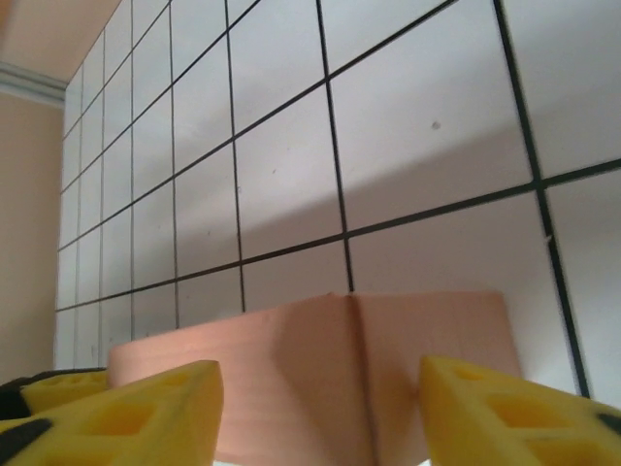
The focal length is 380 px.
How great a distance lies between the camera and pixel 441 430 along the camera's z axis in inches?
3.16

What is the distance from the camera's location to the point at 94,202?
53.1cm

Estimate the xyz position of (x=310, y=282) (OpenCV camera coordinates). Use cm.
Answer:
(0.0, 2.8, 23.5)

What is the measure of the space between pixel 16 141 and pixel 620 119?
33.85 inches

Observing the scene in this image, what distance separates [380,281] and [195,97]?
0.26 metres

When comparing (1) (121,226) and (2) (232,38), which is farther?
(1) (121,226)

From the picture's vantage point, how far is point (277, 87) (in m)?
0.27

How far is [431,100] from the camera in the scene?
0.19 meters

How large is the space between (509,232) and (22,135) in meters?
0.84

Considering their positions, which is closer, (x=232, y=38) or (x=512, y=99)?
(x=512, y=99)

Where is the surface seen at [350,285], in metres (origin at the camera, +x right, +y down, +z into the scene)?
(0.023, 0.027, 0.213)

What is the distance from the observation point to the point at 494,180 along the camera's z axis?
164 millimetres

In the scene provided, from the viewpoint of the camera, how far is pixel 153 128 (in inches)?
16.29

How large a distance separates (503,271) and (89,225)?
548 millimetres

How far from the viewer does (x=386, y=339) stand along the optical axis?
3.62 inches

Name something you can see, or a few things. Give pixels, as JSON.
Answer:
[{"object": "box", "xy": [320, 340]}]

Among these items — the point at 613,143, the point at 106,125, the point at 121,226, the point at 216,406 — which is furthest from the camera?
the point at 106,125

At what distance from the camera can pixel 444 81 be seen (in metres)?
0.18
